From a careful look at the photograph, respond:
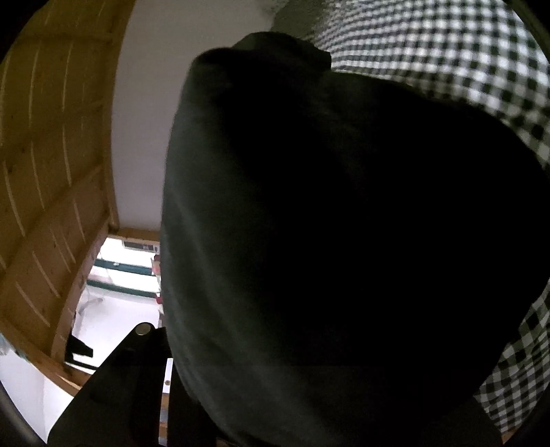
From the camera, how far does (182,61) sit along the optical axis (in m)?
0.833

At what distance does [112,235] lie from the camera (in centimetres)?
121.7

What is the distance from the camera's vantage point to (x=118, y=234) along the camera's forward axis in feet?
4.108

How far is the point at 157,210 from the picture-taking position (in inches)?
54.13
